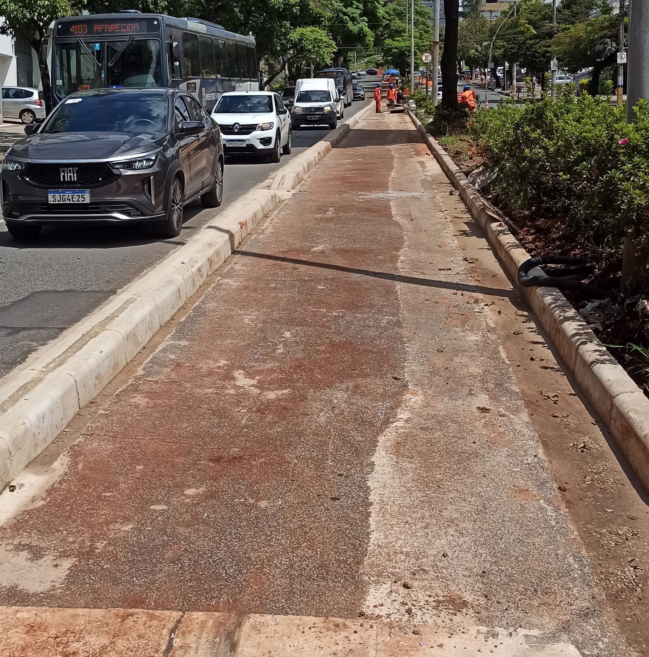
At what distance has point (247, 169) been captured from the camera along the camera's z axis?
21.6m

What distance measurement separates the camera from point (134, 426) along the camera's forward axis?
536cm

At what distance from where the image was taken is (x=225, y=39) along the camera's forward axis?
29.2 meters

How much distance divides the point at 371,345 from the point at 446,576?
3.23 meters

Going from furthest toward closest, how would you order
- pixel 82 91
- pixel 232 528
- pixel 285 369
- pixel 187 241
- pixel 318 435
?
pixel 82 91 > pixel 187 241 > pixel 285 369 > pixel 318 435 > pixel 232 528

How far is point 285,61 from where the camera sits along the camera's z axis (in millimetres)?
66697

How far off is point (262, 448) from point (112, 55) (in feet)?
61.3

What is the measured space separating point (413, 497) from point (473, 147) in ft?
58.3

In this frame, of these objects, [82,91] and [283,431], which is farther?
[82,91]

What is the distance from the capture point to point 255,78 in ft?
113

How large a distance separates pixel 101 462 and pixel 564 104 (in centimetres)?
895

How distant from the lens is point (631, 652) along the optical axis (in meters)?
3.38

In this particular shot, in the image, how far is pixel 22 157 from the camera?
35.4 ft

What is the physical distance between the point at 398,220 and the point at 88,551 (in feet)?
31.7

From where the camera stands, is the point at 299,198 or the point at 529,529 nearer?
the point at 529,529

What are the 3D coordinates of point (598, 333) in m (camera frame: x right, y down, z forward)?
(1.73, 0.03, 6.70)

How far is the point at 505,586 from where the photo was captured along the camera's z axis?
376 cm

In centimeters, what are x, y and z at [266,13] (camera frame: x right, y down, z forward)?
(-267, -1443, 4695)

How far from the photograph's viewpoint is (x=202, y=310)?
7.98 metres

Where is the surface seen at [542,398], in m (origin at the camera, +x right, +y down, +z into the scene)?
(1.23, 0.39, 5.96)

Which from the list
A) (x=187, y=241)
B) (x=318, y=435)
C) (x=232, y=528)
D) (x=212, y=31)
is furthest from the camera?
(x=212, y=31)

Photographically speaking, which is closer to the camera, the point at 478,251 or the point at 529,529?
the point at 529,529

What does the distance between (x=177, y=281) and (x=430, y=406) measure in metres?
2.91
